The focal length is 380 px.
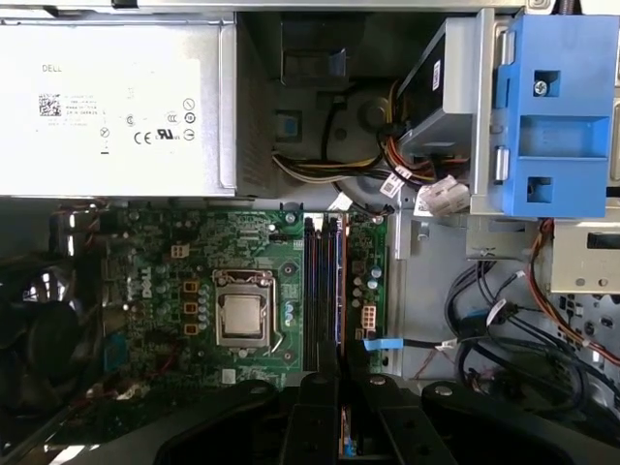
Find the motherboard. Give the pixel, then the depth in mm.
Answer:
(185, 252), 316 mm

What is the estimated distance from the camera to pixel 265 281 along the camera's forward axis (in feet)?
1.05

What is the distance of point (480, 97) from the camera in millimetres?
161

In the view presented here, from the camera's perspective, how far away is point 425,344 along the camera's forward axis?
0.31 metres

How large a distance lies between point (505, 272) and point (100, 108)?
32.0cm

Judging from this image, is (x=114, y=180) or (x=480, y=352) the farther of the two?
(x=480, y=352)

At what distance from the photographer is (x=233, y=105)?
6.73 inches

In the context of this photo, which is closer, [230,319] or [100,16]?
[100,16]

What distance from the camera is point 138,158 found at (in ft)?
0.57

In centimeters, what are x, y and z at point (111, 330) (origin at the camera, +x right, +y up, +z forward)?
(-16.9, -8.0, 32.3)

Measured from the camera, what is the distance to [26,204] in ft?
0.76

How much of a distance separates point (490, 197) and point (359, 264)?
15.4 centimetres

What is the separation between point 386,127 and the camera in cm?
25.1

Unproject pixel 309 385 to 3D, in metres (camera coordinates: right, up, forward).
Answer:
(0.000, -0.045, 0.115)

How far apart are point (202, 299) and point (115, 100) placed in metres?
0.18

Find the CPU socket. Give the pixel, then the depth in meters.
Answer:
(240, 314), 0.321 meters

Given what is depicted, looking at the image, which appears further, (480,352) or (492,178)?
(480,352)

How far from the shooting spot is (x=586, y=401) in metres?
0.27

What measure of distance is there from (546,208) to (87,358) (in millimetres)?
291
